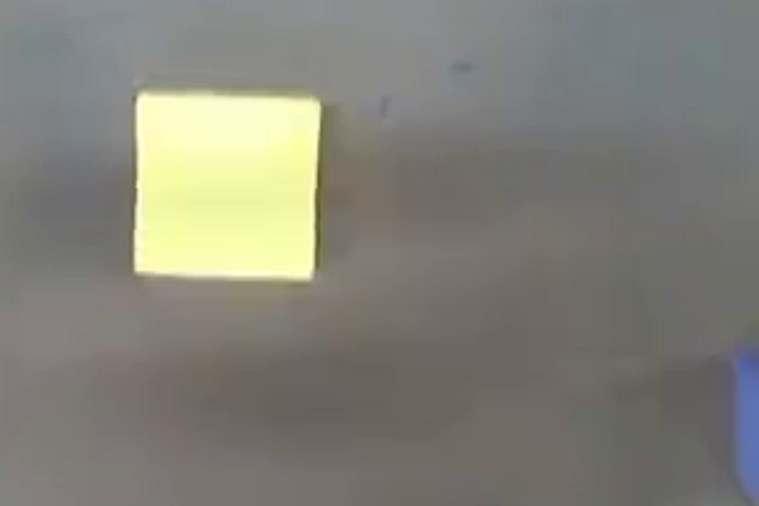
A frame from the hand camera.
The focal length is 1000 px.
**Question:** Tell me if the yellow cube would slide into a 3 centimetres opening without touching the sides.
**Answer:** No

